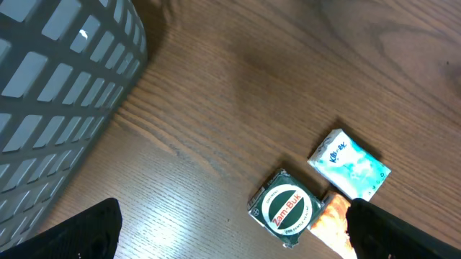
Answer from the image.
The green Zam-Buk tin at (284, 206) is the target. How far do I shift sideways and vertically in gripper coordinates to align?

Right 5.8 cm, down 11.9 cm

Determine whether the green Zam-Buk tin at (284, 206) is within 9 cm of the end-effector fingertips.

Nope

